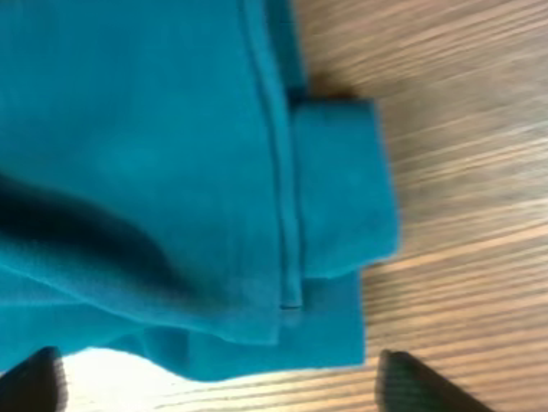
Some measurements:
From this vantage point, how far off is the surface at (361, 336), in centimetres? 20.3 centimetres.
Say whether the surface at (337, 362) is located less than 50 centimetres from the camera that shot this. Yes.
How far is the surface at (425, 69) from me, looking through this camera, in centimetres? 17.3 centimetres.
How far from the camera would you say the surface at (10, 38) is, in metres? 0.171 metres.
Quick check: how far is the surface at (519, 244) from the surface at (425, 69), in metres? 0.084 metres.
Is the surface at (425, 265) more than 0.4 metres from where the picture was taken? No.
